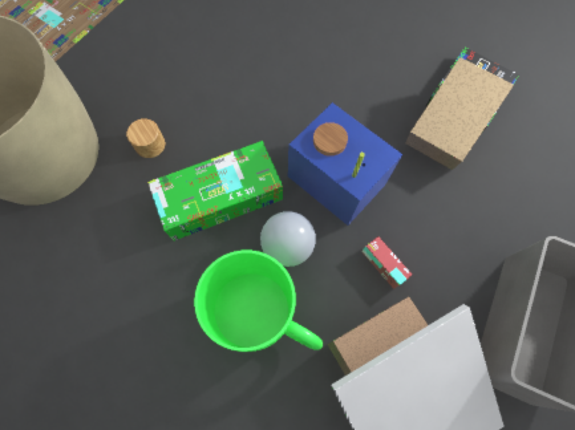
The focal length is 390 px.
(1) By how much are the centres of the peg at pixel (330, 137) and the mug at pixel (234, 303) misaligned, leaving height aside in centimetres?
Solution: 17.8
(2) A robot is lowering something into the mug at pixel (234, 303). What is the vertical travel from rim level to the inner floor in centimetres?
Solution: 7.2
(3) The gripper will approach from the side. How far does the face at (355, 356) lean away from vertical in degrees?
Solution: 90
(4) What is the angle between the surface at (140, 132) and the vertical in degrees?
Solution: 90
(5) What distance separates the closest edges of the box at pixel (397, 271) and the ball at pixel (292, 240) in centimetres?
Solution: 5.3
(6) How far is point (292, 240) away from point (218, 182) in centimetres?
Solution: 10.7
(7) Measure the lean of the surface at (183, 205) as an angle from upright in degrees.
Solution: 90
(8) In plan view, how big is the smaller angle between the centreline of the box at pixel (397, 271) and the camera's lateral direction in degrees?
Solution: 52
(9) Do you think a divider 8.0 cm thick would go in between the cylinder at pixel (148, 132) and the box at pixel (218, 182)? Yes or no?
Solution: No
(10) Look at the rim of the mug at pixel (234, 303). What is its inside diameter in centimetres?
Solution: 8.1
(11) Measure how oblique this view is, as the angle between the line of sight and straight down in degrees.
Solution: 21
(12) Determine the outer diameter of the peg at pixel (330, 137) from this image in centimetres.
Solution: 3.4
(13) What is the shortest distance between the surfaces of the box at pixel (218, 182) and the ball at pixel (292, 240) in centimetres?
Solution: 2.6
